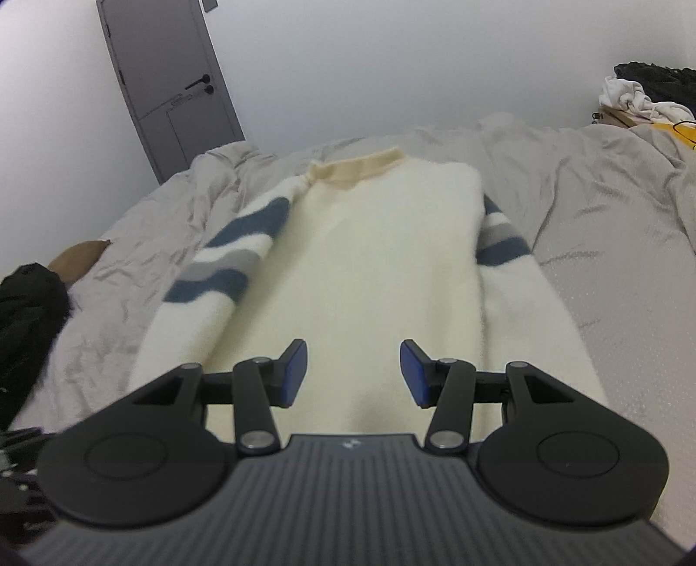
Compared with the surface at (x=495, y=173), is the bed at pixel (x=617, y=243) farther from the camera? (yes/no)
No.
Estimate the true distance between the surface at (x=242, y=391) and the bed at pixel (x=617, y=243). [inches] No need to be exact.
16
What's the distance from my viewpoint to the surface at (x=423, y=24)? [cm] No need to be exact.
88
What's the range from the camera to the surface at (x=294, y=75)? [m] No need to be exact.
1.21
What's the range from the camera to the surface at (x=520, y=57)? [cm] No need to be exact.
82
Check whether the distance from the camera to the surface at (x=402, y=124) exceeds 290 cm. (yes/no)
No.
